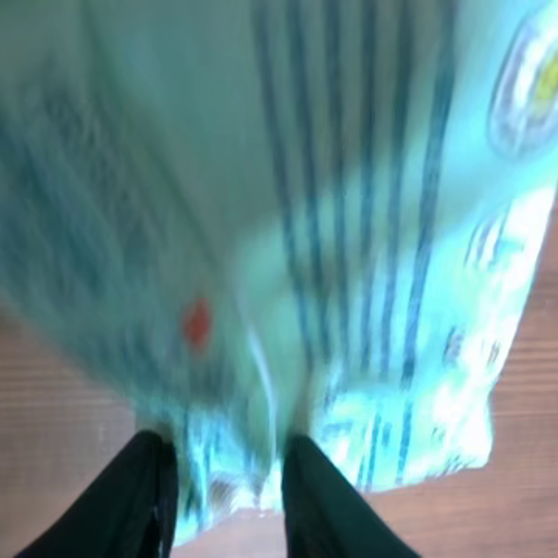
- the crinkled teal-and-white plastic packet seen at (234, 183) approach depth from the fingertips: 0.5 cm
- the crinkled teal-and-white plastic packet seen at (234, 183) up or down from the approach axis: up
